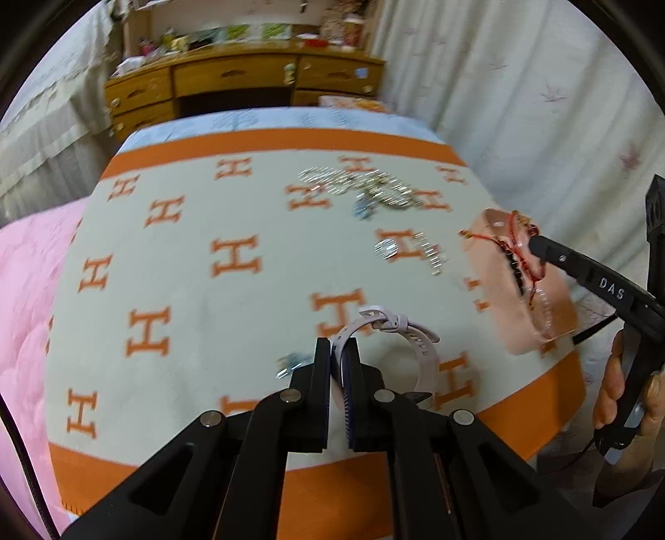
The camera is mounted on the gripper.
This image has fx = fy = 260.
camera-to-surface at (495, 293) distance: 24 cm
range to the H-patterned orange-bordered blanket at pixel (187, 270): 22 cm
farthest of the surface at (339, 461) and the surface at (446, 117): the surface at (446, 117)
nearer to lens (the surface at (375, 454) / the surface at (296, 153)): the surface at (375, 454)
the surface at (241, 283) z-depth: 22 cm
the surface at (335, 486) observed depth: 15 cm
